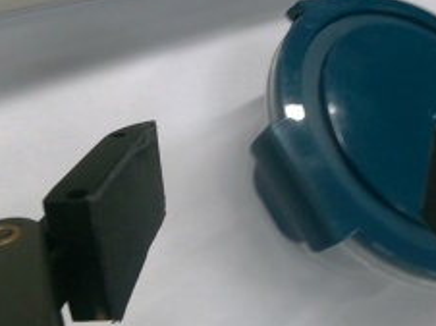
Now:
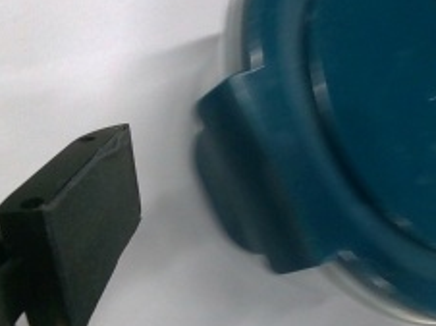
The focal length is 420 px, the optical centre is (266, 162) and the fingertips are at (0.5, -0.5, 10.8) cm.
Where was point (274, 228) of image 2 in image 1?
[310, 221]
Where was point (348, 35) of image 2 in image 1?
[359, 80]
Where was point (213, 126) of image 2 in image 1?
[262, 158]
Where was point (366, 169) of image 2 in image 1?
[374, 176]
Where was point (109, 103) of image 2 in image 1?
[193, 154]
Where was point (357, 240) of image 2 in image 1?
[371, 224]
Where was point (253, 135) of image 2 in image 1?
[289, 161]
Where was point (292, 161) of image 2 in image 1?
[318, 174]
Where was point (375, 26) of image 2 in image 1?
[383, 69]
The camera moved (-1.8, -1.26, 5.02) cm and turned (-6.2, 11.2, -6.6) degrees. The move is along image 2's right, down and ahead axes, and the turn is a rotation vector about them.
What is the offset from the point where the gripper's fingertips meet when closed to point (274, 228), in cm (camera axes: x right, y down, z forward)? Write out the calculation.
In image 1: (310, 221)
Lens distortion: small
Without the rotation = (310, 221) rotated by (6.2, -11.2, 6.6) degrees = (223, 175)
Shift in y = 175 - 228 = -53 px
Pixels from centre = 175 - 162 = 13 px
Depth = (focal length * move down - pixels from centre * move ahead) / shift = (420 * (-1.26) - 13 * 5.02) / (-53) = (-529.2 - 65.26) / (-53) = -594.46 / (-53) = 11.2 cm
Right of the camera = (x - centre x) * depth / focal length = (274 - 266) * 11.2 / 420 = 0.2 cm
Down from the camera = (y - centre y) * depth / focal length = (228 - 162) * 11.2 / 420 = 1.8 cm
Offset = (right, down, depth) - fingertips = (0.2, 1.8, 11.2) - (0.5, -0.5, 10.8) = (-0.3, 2.3, 0.4) cm
If I closed now, would that point be between the fingertips? no
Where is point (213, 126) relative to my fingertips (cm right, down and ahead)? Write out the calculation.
In image 1: (262, 158)
Lens distortion: small
Without the rotation = (262, 158) rotated by (6.2, -11.2, 6.6) degrees = (182, 106)
Shift in x = 182 - 213 = -31 px
Pixels from centre = 182 - 266 = -84 px
Depth = (focal length * move right - pixels from centre * move ahead) / shift = (420 * (-1.8) - (-84) * 5.02) / (-31) = (-756 - (-421.68)) / (-31) = -334.32 / (-31) = 10.8 cm
Right of the camera = (x - centre x) * depth / focal length = (213 - 266) * 10.8 / 420 = -1.4 cm
Down from the camera = (y - centre y) * depth / focal length = (126 - 162) * 10.8 / 420 = -0.9 cm
Offset = (right, down, depth) - fingertips = (-1.4, -0.9, 10.8) - (0.5, -0.5, 10.8) = (-1.9, -0.4, 0.0) cm
If I closed now, would that point be between the fingertips? yes
